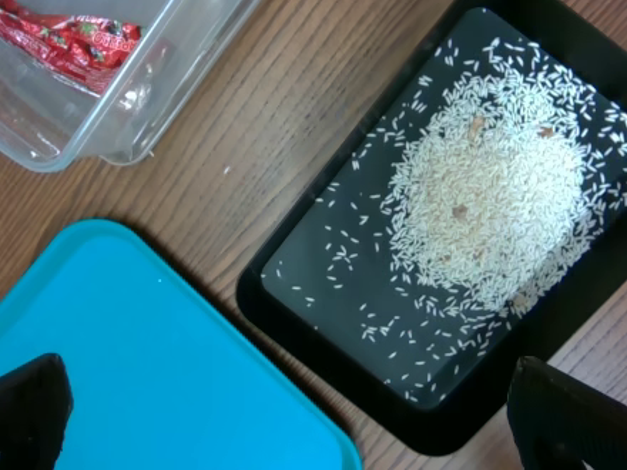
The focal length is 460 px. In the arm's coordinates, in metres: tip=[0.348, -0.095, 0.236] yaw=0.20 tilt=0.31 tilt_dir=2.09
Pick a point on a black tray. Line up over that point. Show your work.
Black tray: at (435, 426)
Where the gripper would land: (322, 214)
Error right in the picture ~ 0.084 m
Error up in the picture ~ -0.153 m
Picture right, in the arm's axes = (cos(yaw), sin(yaw)) = (cos(0.20), sin(0.20)) = (0.980, 0.199)
Picture up, in the arm's axes = (-sin(yaw), cos(yaw)) = (-0.199, 0.980)
Move = error right * picture right + error up * picture up = 0.084 * (0.980, 0.199) + (-0.153) * (-0.199, 0.980) = (0.113, -0.133) m
Goal = tip + move = (0.348, -0.095) + (0.113, -0.133) = (0.461, -0.228) m
Length of the move = sqrt(0.113**2 + (-0.133)**2) = 0.175 m
Already lined up (within 0.02 m)? 0.175 >= 0.02, so no
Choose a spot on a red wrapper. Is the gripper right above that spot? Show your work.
Red wrapper: at (83, 44)
Where the gripper would land: (322, 214)
Error right in the picture ~ -0.168 m
Error up in the picture ~ 0.119 m
Picture right, in the arm's axes = (cos(yaw), sin(yaw)) = (cos(0.20), sin(0.20)) = (0.980, 0.199)
Picture up, in the arm's axes = (-sin(yaw), cos(yaw)) = (-0.199, 0.980)
Move = error right * picture right + error up * picture up = -0.168 * (0.980, 0.199) + 0.119 * (-0.199, 0.980) = (-0.188, 0.083) m
Goal = tip + move = (0.348, -0.095) + (-0.188, 0.083) = (0.160, -0.012) m
Length of the move = sqrt((-0.188)**2 + 0.083**2) = 0.206 m
Lined up (within 0.02 m)? 0.206 >= 0.02, so no
